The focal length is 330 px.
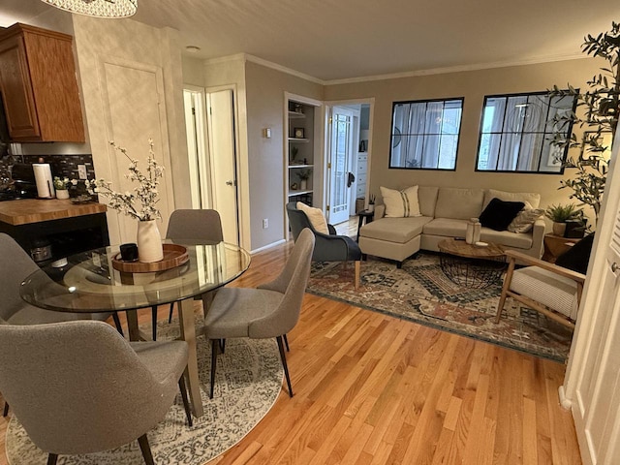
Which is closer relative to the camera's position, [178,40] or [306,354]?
[306,354]

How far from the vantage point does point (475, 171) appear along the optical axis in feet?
14.9

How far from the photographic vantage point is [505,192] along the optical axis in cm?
422

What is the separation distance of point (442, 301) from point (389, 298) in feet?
1.53

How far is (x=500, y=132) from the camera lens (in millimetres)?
4371

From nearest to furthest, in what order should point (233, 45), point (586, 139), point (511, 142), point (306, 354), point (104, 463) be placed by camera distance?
point (104, 463), point (306, 354), point (586, 139), point (233, 45), point (511, 142)

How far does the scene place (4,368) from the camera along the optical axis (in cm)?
95

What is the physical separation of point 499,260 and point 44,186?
4552 millimetres

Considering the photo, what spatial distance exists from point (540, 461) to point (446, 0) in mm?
2891

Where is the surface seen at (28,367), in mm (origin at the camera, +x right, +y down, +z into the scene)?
(-798, 383, 939)

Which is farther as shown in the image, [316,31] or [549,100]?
[549,100]

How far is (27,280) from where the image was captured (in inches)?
64.8

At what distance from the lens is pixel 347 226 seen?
629 centimetres

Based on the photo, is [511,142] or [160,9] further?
[511,142]

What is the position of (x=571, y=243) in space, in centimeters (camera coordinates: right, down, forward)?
(278, 12, 353)

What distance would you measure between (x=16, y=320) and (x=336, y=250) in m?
2.35

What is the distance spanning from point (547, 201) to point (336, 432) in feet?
13.1

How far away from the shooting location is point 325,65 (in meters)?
4.36

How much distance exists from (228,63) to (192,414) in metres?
3.78

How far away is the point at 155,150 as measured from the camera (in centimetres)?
322

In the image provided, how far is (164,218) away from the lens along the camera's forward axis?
3.41m

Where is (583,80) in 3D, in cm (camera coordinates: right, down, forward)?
(311, -172, 377)

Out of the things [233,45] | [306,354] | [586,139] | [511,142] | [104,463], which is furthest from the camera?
[511,142]
